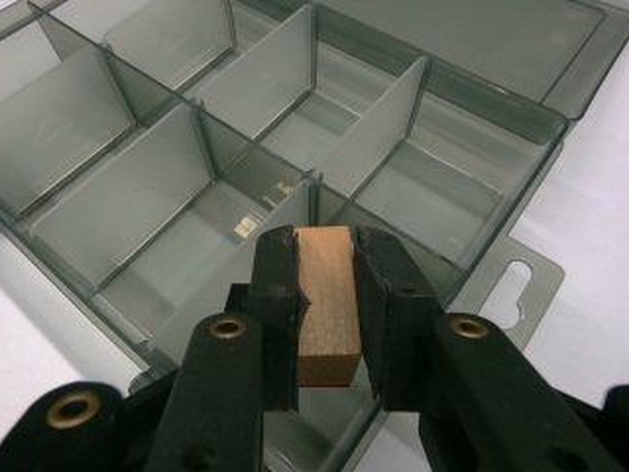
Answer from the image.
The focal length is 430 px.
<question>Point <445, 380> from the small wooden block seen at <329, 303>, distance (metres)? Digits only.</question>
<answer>0.030</answer>
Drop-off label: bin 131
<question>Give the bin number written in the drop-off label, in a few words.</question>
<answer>Bin 131</answer>
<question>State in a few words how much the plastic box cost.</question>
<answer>Can't tell from the photo</answer>
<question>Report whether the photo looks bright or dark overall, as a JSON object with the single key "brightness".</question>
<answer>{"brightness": "bright"}</answer>
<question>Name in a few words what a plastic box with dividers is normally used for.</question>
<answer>Sorting and storing small items</answer>
